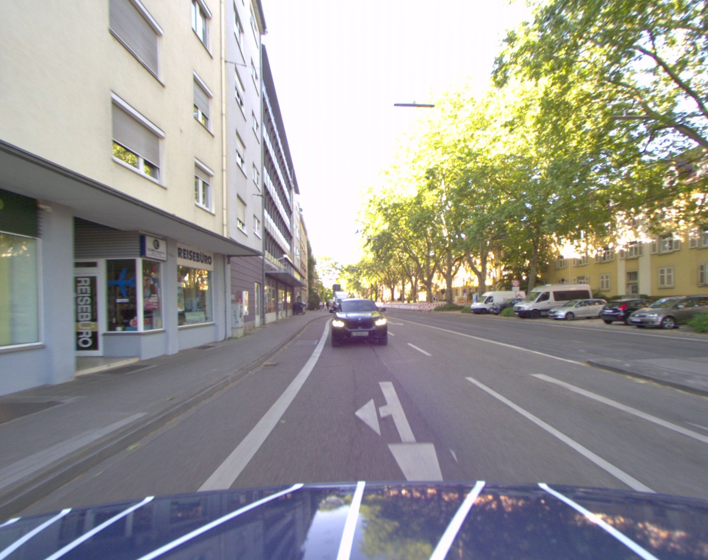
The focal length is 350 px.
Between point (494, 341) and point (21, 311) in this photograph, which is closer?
point (21, 311)

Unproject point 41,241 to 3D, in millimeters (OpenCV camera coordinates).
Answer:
(-5287, -640, 6166)

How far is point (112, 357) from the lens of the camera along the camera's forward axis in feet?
28.0

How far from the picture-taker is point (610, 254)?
36.5 meters

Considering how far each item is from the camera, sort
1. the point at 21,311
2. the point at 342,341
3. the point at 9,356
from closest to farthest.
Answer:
1. the point at 9,356
2. the point at 21,311
3. the point at 342,341

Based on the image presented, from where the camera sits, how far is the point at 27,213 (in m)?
6.07

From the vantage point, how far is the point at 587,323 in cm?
2222

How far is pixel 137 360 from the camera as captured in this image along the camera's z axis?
8479 mm

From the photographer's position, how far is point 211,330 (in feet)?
39.8

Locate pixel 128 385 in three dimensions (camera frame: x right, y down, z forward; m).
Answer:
(-4.28, 2.01, 6.66)

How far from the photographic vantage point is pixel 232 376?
7684mm

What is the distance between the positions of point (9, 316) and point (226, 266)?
23.3 ft

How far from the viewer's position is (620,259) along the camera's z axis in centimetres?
3478

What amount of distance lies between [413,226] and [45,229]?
119ft

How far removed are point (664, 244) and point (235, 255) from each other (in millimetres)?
36352

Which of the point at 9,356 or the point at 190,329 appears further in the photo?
the point at 190,329

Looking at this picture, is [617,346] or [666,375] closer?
[666,375]

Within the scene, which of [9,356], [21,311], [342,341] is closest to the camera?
[9,356]

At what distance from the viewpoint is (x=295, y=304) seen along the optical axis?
4014 cm

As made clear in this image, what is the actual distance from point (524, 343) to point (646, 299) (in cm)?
2421

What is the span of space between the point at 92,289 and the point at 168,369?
8.79ft

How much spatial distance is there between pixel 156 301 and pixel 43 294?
3.32 meters

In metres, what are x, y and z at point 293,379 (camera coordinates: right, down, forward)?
(-1.37, 2.25, 7.85)
